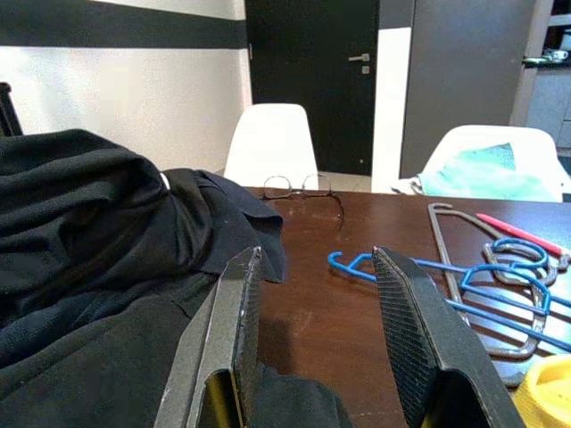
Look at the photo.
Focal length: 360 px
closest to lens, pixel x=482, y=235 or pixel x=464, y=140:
pixel x=482, y=235
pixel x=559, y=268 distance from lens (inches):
16.6
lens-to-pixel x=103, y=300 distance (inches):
7.7
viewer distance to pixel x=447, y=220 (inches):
22.1
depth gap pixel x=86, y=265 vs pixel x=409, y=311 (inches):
4.3
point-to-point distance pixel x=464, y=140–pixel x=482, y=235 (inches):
23.7
